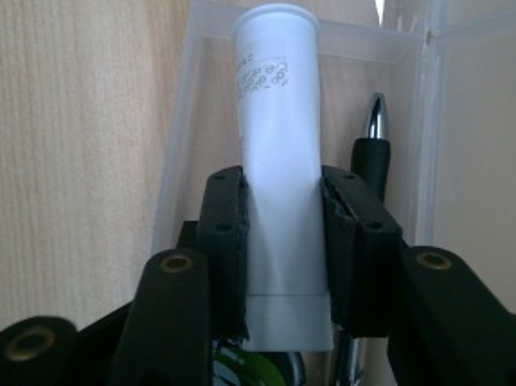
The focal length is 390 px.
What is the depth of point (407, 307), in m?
0.07
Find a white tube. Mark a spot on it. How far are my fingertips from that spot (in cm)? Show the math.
Where the fingertips would meet: at (278, 193), depth ≈ 11.2 cm
White tube: at (279, 135), depth ≈ 9.5 cm
Ahead = object depth - fingertip depth = 9.5 - 11.2 = -1.7 cm
Right of the fingertips ≈ -0.1 cm
Down from the fingertips ≈ -1.5 cm
Total distance = sqrt(ahead^2 + right^2 + down^2) = sqrt((-1.7)^2 + (-0.1)^2 + (-1.5)^2) = 2.3 cm
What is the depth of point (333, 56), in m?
0.14
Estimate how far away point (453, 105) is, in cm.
13.5
